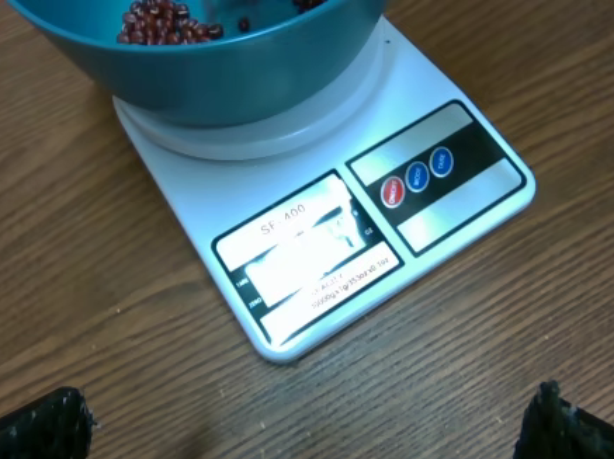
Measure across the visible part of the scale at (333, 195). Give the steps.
Real size ≈ 14.9 cm
Opposite edges: (189, 238), (448, 80)
Size in pixels = √((448 − 189)² + (238 − 80)²) = 303 px
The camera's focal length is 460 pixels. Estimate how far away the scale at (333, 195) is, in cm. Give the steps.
Depth = focal length × real size / size in pixels = 460 × 14.9 / 303 = 22.6 cm
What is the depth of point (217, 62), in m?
0.15
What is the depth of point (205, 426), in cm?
19.3
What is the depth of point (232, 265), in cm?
19.9
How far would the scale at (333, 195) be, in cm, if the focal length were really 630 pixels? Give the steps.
Depth = focal length × real size / size in pixels = 630 × 14.9 / 303 = 31.0 cm
